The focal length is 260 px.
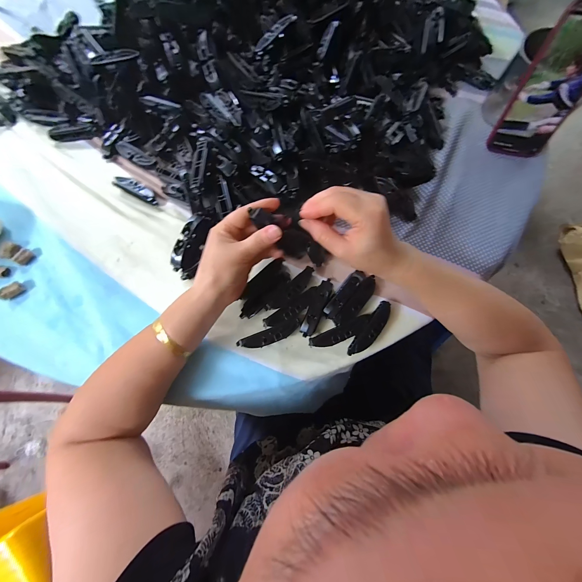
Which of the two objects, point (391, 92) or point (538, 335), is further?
point (391, 92)

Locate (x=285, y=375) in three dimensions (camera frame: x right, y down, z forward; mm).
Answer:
(-7, 103, 317)

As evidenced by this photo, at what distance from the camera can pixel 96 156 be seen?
42.7cm

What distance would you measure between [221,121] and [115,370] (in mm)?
335

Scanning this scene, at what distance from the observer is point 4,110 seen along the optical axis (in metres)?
0.455

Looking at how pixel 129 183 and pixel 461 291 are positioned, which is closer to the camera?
pixel 461 291

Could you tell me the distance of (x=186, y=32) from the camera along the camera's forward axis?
371 millimetres

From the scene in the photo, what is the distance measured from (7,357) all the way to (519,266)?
1.654 m

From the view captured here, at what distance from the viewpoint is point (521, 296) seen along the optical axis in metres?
1.148

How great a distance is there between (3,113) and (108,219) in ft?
1.032

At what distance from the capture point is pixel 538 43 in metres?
0.337

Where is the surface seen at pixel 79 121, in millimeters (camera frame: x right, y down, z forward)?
(-352, -282, 435)

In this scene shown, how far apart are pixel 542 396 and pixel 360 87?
1.586ft

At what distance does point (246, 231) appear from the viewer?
0.300m

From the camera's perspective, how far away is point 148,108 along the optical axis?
40.0 cm

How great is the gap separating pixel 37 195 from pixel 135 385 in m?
0.365

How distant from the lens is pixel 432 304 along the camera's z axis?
316mm

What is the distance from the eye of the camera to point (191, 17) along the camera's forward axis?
1.243 feet

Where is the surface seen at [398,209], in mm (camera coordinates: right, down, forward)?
(151, -114, 369)

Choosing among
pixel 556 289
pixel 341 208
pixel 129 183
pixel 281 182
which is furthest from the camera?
pixel 556 289

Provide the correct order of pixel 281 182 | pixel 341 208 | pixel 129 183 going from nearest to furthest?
pixel 341 208 < pixel 281 182 < pixel 129 183

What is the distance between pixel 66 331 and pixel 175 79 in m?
0.392
